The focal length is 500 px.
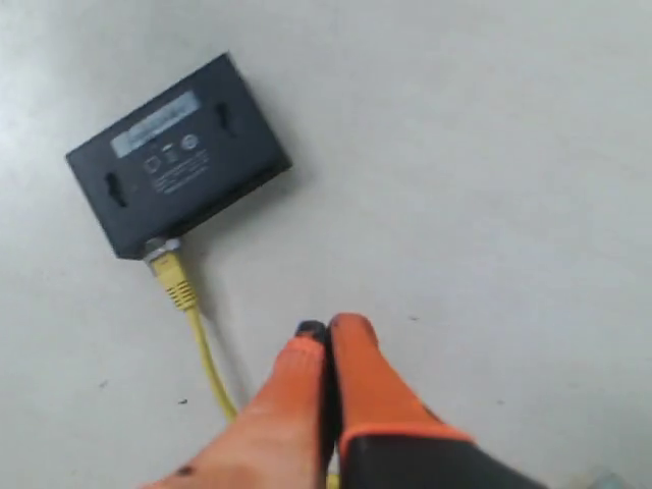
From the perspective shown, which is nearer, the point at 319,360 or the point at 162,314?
the point at 319,360

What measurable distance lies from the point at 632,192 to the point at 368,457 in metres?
0.20

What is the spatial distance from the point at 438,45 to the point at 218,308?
15.4 cm

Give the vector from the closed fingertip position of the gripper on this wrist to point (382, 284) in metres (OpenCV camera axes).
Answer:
(0.024, -0.007, 0.099)

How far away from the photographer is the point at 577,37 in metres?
0.22

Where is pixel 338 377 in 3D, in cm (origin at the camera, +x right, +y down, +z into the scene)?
(0.3, 2.8, 9.1)

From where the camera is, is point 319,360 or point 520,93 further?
point 520,93

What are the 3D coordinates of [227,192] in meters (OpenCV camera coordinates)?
(-0.040, -0.013, 0.206)

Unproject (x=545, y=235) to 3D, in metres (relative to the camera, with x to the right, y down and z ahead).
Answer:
(0.094, 0.005, 0.215)

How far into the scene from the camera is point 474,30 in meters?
0.23

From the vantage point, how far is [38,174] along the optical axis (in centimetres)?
24.0

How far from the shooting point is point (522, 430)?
209mm

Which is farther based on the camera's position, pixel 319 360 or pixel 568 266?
pixel 568 266

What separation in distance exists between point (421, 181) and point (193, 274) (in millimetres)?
111

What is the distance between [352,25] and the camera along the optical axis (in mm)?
231

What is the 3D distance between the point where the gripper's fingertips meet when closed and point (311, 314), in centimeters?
10.2

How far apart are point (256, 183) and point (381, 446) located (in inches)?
6.25

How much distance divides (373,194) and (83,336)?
147 millimetres

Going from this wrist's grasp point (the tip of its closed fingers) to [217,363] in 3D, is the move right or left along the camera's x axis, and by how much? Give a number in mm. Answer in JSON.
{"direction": "left", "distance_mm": 49}

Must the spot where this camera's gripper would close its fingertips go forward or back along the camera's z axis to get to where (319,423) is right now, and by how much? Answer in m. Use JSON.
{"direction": "back", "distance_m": 0.039}

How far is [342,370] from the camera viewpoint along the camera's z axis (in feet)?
0.30

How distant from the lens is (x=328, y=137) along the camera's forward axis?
0.747 ft

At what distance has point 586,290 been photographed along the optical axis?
0.693 feet

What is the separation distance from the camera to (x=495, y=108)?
0.22 meters

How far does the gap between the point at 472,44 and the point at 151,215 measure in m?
0.16
